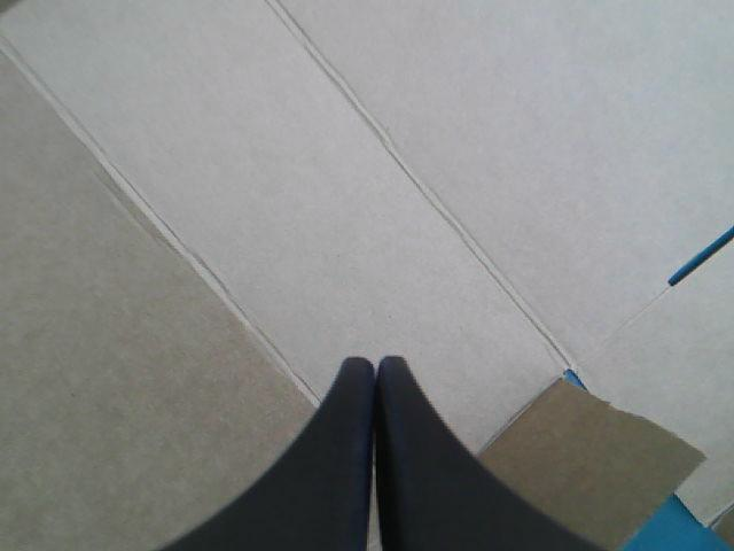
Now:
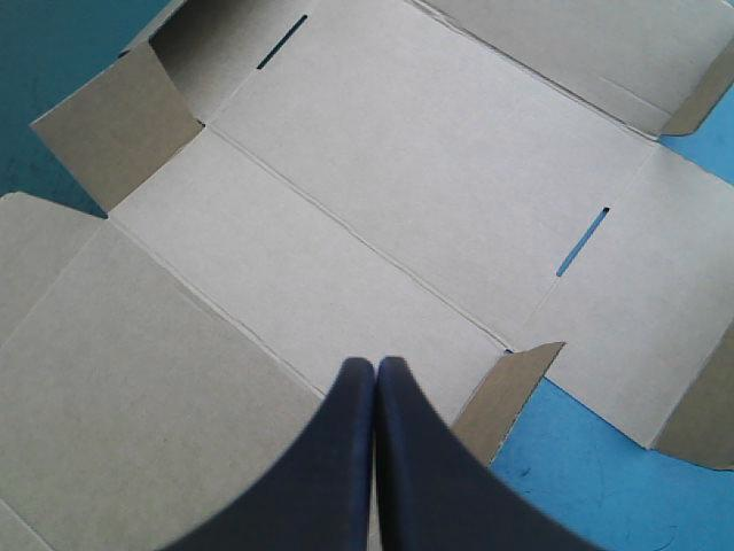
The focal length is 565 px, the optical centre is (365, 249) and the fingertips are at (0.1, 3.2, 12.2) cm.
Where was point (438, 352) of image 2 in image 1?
[476, 356]
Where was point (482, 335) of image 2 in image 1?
[541, 343]
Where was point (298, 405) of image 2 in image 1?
[269, 394]
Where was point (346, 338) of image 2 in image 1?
[352, 311]
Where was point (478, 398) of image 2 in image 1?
[516, 430]
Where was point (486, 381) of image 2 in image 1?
[529, 410]
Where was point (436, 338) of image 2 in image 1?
[477, 335]
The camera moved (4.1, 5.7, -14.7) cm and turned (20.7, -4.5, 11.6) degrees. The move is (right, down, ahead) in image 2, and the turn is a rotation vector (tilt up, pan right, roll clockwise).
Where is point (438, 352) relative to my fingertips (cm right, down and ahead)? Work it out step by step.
Same point in image 1: (476, 356)
Lens distortion: small
Corrected for the turn = (476, 356) rotated by (-20.7, 4.5, -11.6) degrees = (588, 562)
Disparity in y = 562 - 352 = 210 px
Pixels from centre = 562 - 249 = 313 px
Depth = (focal length * move down - pixels from centre * move ahead) / disparity = (565 * 5.7 - 313 * (-14.7)) / 210 = (3220.5 - (-4601.1)) / 210 = 7821.6 / 210 = 37.2 cm
Right of the camera = (x - centre x) * depth / focal length = (438 - 365) * 37.2 / 565 = 4.8 cm
Down from the camera = (y - centre y) * depth / focal length = (352 - 249) * 37.2 / 565 = 6.8 cm
From the fingertips = (right, down, depth) - fingertips = (4.8, 6.8, 37.2) - (0.1, 3.2, 12.2) = (4.7, 3.6, 25.0) cm
If I closed now, would that point be between the fingertips? no
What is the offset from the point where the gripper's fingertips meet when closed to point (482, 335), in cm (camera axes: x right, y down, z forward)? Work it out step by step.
Same point in image 1: (541, 343)
Lens distortion: small
Corrected for the turn = (541, 343) rotated by (-20.7, 4.5, -11.6) degrees = (658, 531)
Disparity in y = 531 - 335 = 196 px
Pixels from centre = 531 - 249 = 282 px
Depth = (focal length * move down - pixels from centre * move ahead) / disparity = (565 * 5.7 - 282 * (-14.7)) / 196 = (3220.5 - (-4145.4)) / 196 = 7365.9 / 196 = 37.6 cm
Right of the camera = (x - centre x) * depth / focal length = (482 - 365) * 37.6 / 565 = 7.8 cm
Down from the camera = (y - centre y) * depth / focal length = (335 - 249) * 37.6 / 565 = 5.7 cm
From the fingertips = (right, down, depth) - fingertips = (7.8, 5.7, 37.6) - (0.1, 3.2, 12.2) = (7.7, 2.5, 25.4) cm
If I closed now, would that point be between the fingertips? no
